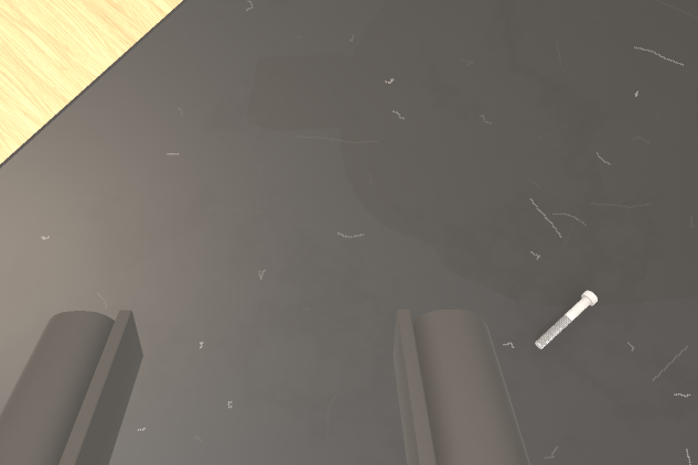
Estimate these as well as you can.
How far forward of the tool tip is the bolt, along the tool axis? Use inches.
approximately 2.7 inches

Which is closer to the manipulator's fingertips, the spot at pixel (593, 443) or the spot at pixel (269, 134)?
the spot at pixel (269, 134)

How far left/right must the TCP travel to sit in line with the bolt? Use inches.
3.5 inches to the right

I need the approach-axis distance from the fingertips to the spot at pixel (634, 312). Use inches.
approximately 3.0 inches

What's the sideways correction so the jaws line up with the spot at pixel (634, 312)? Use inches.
4.5 inches to the right

